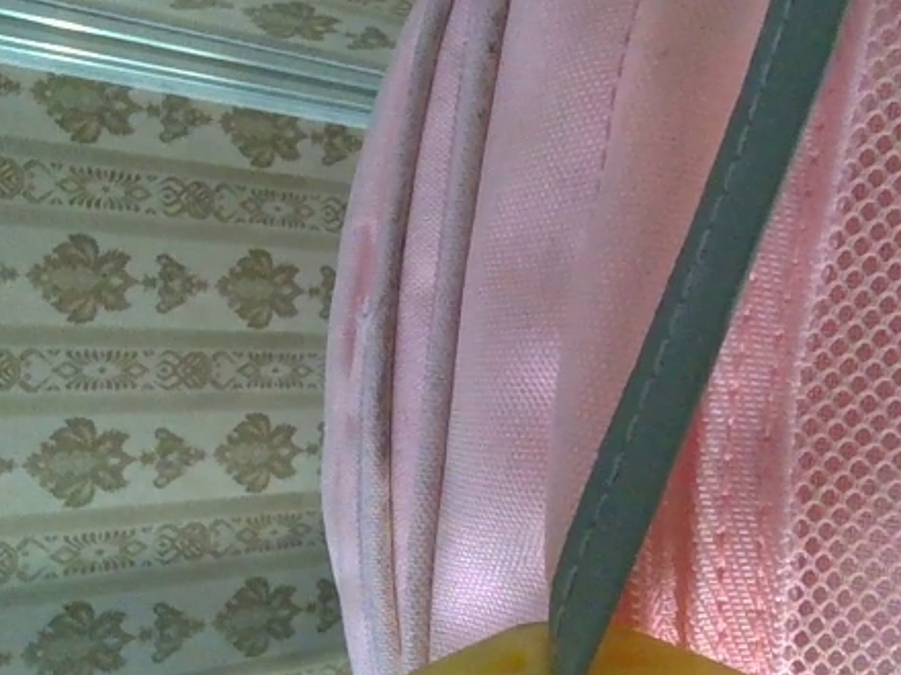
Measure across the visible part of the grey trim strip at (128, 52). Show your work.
Actual size: about 4.7 cm
Opposite edges: (122, 82), (135, 22)
Size in pixels = sqrt((135 - 122)^2 + (82 - 22)^2) = 61 px
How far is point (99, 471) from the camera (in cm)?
61.6
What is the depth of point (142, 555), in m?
0.632
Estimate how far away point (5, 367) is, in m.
0.582
